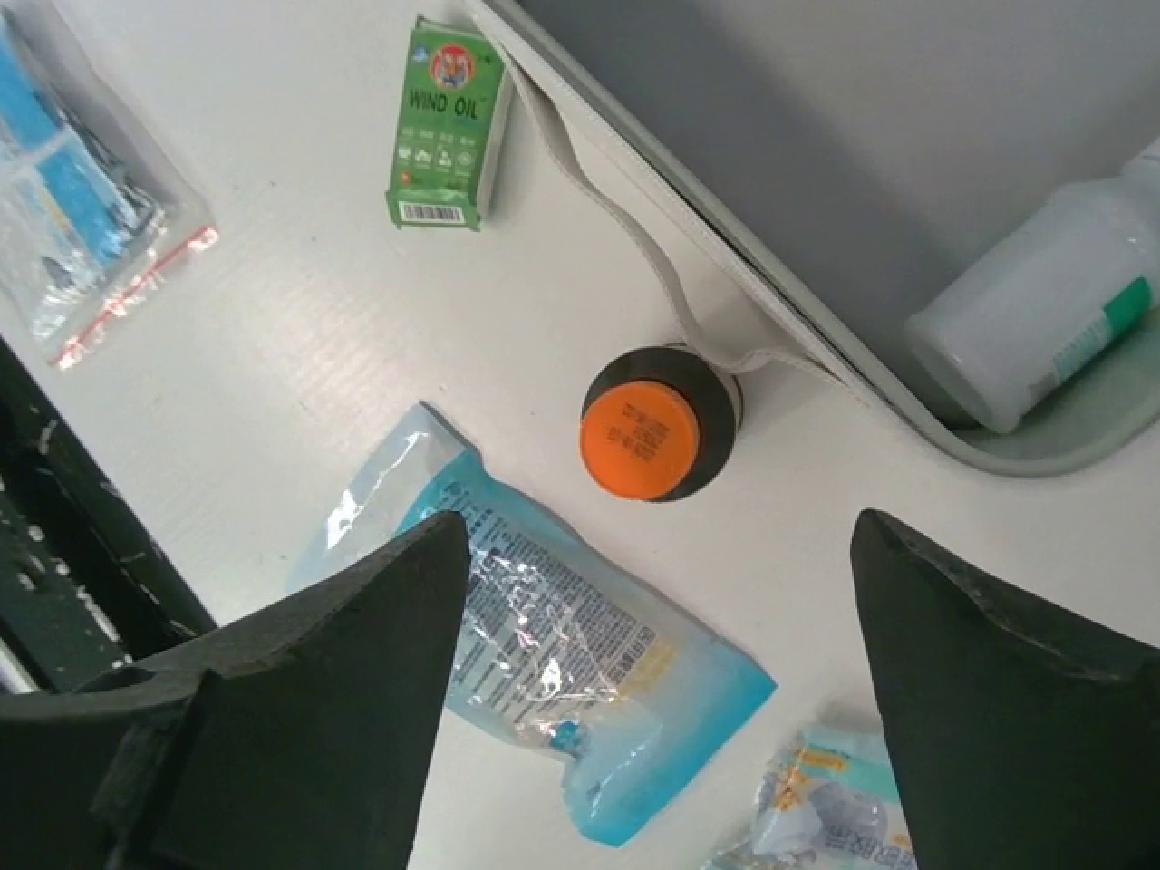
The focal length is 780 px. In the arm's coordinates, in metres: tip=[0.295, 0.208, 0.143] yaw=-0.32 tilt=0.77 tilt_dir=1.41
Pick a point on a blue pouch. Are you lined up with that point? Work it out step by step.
Blue pouch: pixel (595, 678)
Spot straight below the gripper: (685, 485)
Error right in the picture ≈ -0.043 m
Error up in the picture ≈ -0.089 m
Picture right, in the arm's axes = (cos(yaw), sin(yaw)) = (cos(-0.32), sin(-0.32)) = (0.949, -0.315)
Picture up, in the arm's axes = (-sin(yaw), cos(yaw)) = (0.315, 0.949)
Move = error right × picture right + error up × picture up = -0.043 × (0.949, -0.315) + (-0.089) × (0.315, 0.949) = (-0.069, -0.071) m
Goal = tip + move = (0.295, 0.208) + (-0.069, -0.071) = (0.226, 0.137) m
Distance to move = √((-0.069)² + (-0.071)²) = 0.099 m
Lined up (within 0.02 m)? 0.099 ≥ 0.02, so no
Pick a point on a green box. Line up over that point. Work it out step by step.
Green box: pixel (455, 95)
Spot straight below the gripper: (685, 485)
Error right in the picture ≈ -0.087 m
Error up in the picture ≈ 0.117 m
Picture right, in the arm's axes = (cos(yaw), sin(yaw)) = (cos(-0.32), sin(-0.32)) = (0.949, -0.315)
Picture up, in the arm's axes = (-sin(yaw), cos(yaw)) = (0.315, 0.949)
Move = error right × picture right + error up × picture up = -0.087 × (0.949, -0.315) + 0.117 × (0.315, 0.949) = (-0.046, 0.138) m
Goal = tip + move = (0.295, 0.208) + (-0.046, 0.138) = (0.249, 0.346) m
Distance to move = √((-0.046)² + 0.138²) = 0.145 m
Lined up to begin with (within 0.02 m)? 0.145 ≥ 0.02, so no
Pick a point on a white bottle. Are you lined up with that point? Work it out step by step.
White bottle: pixel (1081, 272)
Spot straight below the gripper: (685, 485)
Error right in the picture ≈ 0.105 m
Error up in the picture ≈ 0.054 m
Picture right, in the arm's axes = (cos(yaw), sin(yaw)) = (cos(-0.32), sin(-0.32)) = (0.949, -0.315)
Picture up, in the arm's axes = (-sin(yaw), cos(yaw)) = (0.315, 0.949)
Move = error right × picture right + error up × picture up = 0.105 × (0.949, -0.315) + 0.054 × (0.315, 0.949) = (0.117, 0.018) m
Goal = tip + move = (0.295, 0.208) + (0.117, 0.018) = (0.412, 0.226) m
Distance to move = √(0.117² + 0.018²) = 0.118 m
Lined up (within 0.02 m)? 0.118 ≥ 0.02, so no
